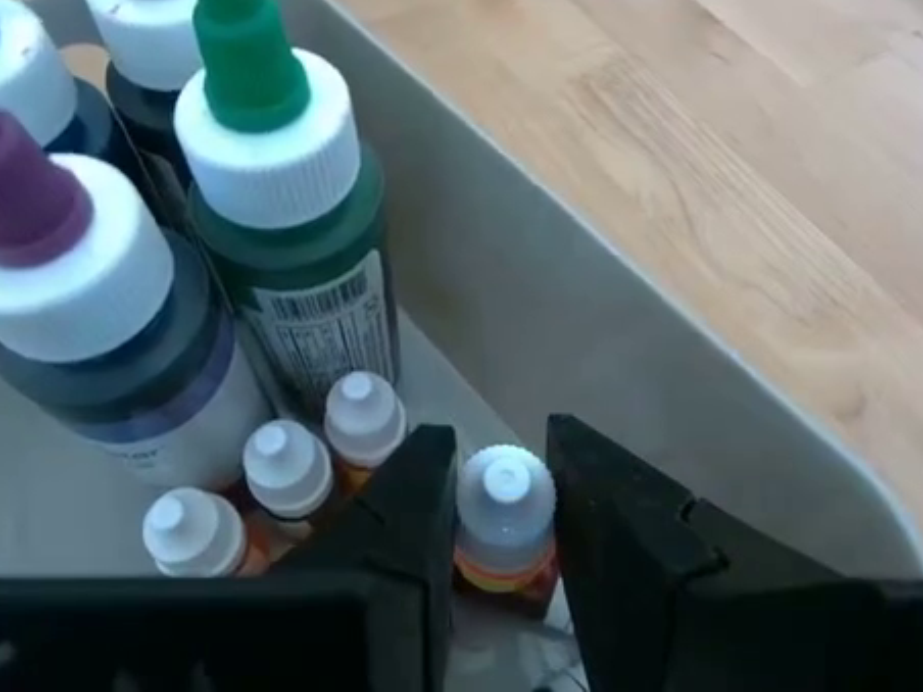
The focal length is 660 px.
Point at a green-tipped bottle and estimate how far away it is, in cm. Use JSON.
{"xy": [284, 203], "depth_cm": 10.3}
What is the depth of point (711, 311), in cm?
20.1
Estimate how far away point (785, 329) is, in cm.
19.8
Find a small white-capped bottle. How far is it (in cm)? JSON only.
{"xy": [195, 529], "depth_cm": 12.1}
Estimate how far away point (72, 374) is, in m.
0.102
